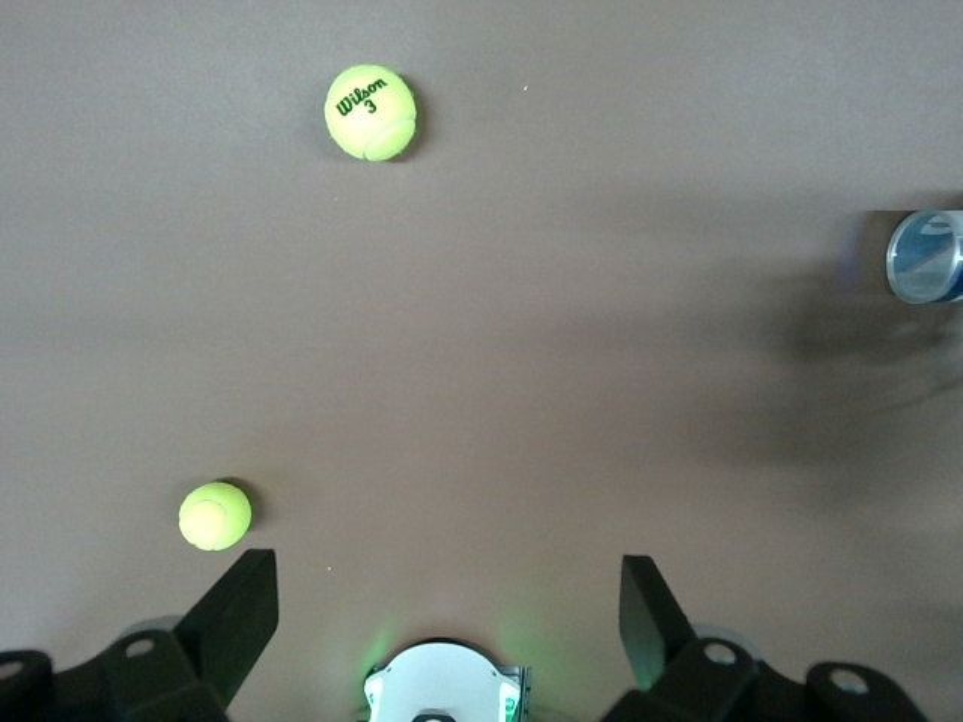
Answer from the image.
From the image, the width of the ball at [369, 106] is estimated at 67 mm.
